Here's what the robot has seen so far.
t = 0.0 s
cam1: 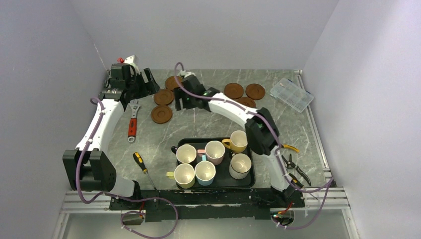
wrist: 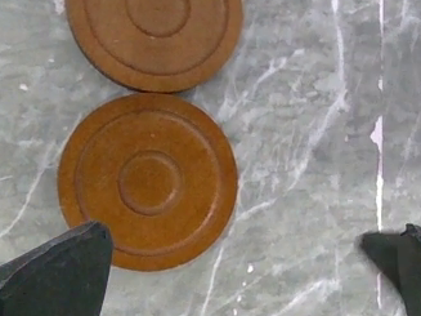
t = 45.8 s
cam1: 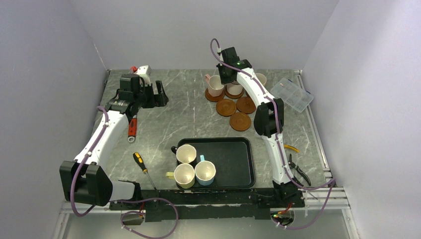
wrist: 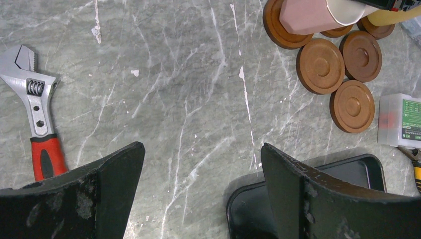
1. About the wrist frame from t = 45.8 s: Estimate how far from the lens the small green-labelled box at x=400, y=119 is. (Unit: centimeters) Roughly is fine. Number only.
43
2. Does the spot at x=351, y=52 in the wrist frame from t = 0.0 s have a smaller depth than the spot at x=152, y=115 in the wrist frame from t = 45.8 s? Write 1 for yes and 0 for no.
0
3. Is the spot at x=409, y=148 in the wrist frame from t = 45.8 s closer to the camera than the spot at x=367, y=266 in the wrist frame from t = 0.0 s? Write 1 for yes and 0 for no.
0
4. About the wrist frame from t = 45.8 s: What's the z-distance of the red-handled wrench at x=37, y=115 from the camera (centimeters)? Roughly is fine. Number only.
28
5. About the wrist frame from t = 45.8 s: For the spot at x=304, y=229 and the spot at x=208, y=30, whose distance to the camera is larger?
spot at x=208, y=30
